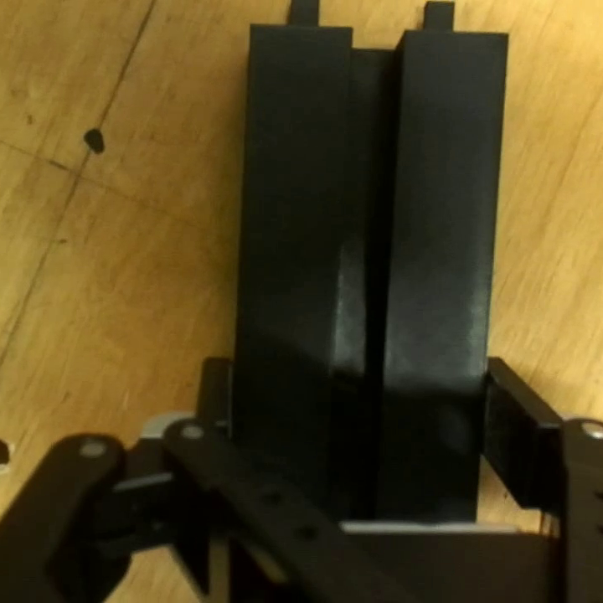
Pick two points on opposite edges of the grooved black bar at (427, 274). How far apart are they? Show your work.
Real size ≈ 2.5 cm
Endpoints: (390, 272), (491, 278)
Size in the image = √((491 - 390)² + (278 - 272)²) = 101 px
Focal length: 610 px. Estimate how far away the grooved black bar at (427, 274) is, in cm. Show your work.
Depth = focal length × real size / size in the image = 610 × 2.5 / 101 = 15.1 cm
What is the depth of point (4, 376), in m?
0.168
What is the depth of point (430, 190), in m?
0.149
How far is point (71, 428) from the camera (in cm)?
16.9
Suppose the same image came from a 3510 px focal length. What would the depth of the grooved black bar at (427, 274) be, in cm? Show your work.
Depth = focal length × real size / size in the image = 3510 × 2.5 / 101 = 86.9 cm
